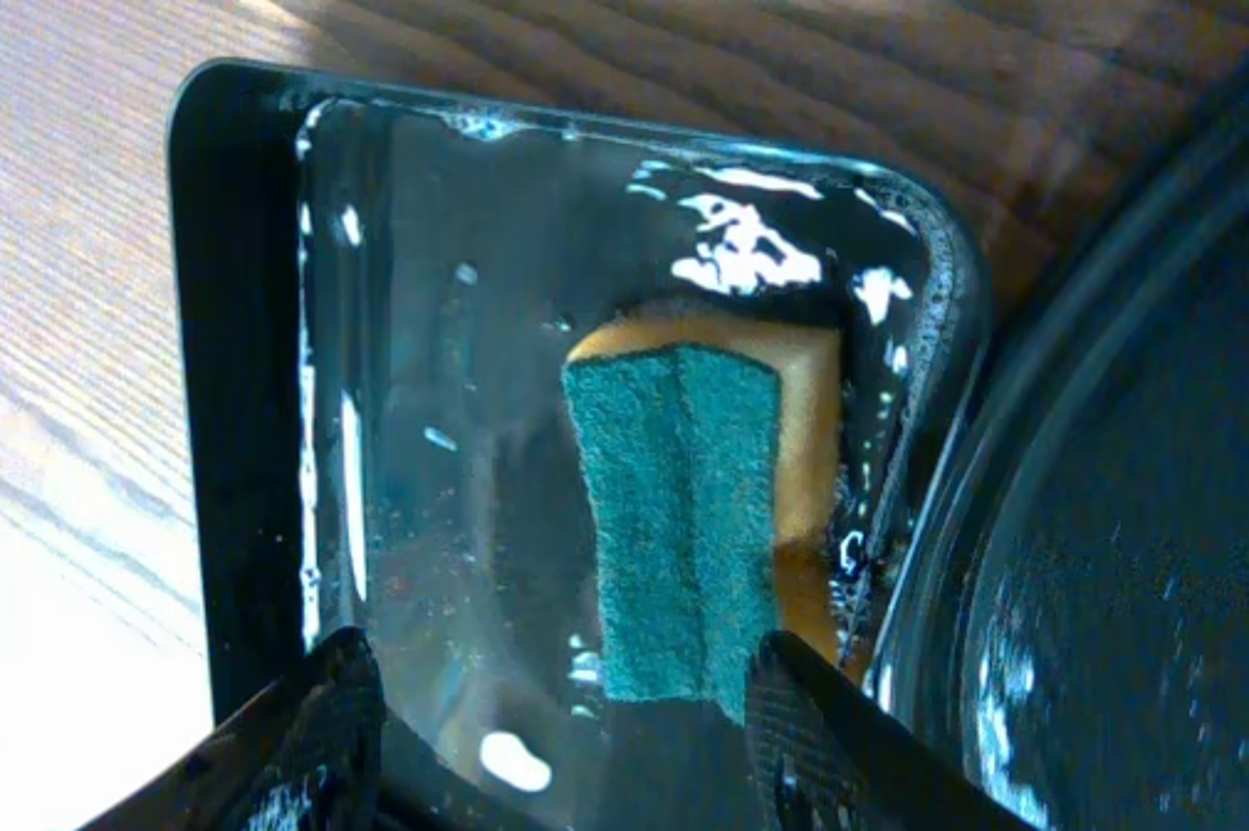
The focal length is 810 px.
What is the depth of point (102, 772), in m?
0.427
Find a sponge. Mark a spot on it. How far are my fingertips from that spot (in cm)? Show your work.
Where the fingertips would meet: at (554, 674), depth ≈ 9.5 cm
Sponge: at (701, 392), depth ≈ 16.0 cm
Ahead = object depth - fingertip depth = 16.0 - 9.5 = 6.5 cm
Right of the fingertips ≈ 2.8 cm
Down from the fingertips ≈ -3.3 cm
Distance = sqrt(ahead^2 + right^2 + down^2) = sqrt(6.5^2 + 2.8^2 + (-3.3)^2) = 7.8 cm
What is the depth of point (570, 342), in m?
0.204
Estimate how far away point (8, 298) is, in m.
0.333
